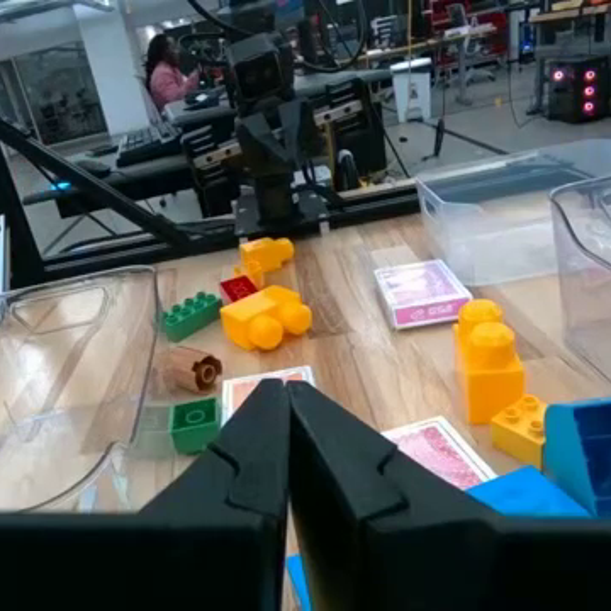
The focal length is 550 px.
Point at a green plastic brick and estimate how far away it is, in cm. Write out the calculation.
Location: (194, 313)
Edge pixels: (165, 330), (219, 299)
Size in the image = sqrt((219 - 165)^2 + (330 - 299)^2) = 62 px
True size: about 6.6 cm
Depth = focal length * true size / size in the image = 550 * 6.6 / 62 = 58.5 cm
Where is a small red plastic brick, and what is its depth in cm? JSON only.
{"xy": [231, 285], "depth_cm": 58.3}
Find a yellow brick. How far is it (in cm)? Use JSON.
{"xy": [518, 438], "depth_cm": 30.2}
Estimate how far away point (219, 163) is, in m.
0.558
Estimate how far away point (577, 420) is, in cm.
24.1
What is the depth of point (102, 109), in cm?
501.3
